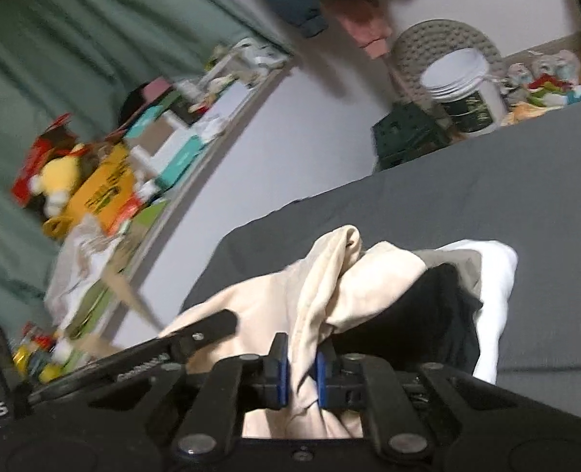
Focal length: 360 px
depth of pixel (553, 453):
41 mm.
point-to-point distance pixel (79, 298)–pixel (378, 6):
1313 mm.
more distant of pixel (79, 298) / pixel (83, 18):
Pixel (83, 18).
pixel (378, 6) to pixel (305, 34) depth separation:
153 mm.
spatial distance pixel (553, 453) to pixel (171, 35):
1400 mm.
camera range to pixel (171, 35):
1101 mm.
